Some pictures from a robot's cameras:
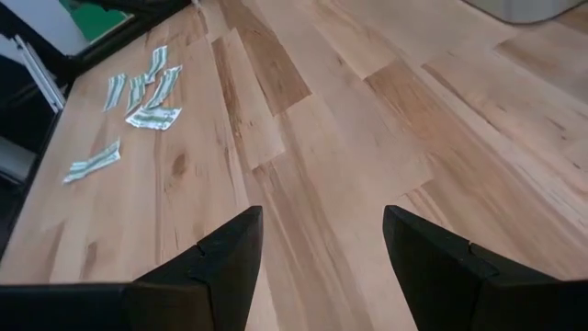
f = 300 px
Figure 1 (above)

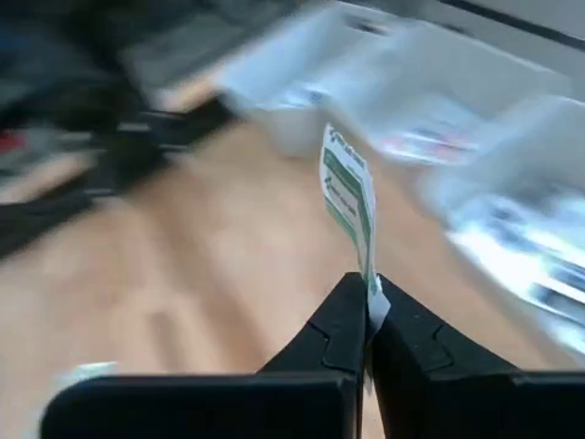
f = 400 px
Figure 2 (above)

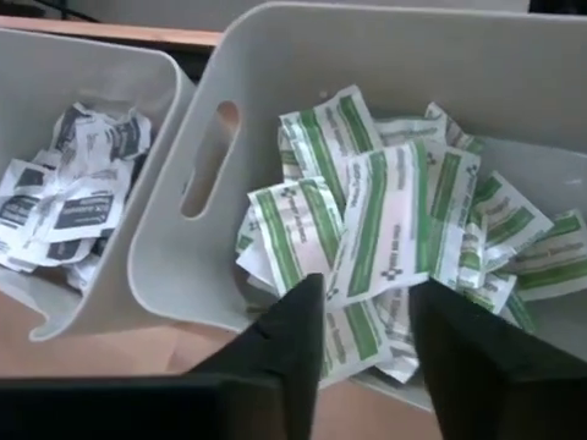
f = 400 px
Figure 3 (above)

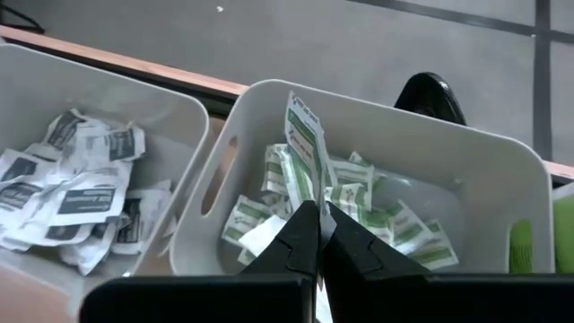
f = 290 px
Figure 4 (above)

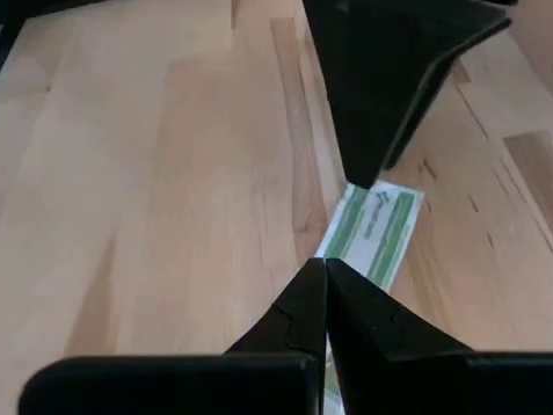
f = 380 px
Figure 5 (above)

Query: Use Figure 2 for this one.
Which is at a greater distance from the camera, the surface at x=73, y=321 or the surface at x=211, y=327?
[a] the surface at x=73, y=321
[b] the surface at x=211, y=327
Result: a
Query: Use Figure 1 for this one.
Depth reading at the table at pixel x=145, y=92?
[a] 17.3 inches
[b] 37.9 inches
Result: a
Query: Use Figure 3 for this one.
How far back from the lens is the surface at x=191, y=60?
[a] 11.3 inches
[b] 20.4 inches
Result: a
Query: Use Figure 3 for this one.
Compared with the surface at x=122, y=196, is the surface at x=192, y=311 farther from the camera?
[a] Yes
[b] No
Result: b
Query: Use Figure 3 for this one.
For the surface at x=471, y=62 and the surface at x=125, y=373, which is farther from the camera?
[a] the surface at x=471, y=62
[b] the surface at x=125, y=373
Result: b
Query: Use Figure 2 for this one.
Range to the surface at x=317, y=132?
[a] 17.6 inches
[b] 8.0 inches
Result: a
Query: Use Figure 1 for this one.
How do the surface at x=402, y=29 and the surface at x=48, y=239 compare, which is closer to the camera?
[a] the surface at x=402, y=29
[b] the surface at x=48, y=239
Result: a
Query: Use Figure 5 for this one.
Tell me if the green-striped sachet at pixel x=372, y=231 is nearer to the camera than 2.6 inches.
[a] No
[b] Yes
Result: a
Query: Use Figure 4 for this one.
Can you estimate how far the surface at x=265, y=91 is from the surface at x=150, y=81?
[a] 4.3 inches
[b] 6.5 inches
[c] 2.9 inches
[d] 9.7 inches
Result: b
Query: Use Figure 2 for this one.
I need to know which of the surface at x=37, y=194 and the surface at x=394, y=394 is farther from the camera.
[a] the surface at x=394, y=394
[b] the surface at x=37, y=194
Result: b
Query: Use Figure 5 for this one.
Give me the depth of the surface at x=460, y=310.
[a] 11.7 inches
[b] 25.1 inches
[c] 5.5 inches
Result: c
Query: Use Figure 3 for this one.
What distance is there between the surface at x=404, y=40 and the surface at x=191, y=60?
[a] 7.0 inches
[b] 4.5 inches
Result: a
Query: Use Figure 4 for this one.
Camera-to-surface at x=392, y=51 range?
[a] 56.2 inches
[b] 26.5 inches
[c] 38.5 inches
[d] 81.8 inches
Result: a
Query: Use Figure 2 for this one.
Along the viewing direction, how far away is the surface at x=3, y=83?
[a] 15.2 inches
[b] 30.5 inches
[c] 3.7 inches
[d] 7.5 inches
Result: b
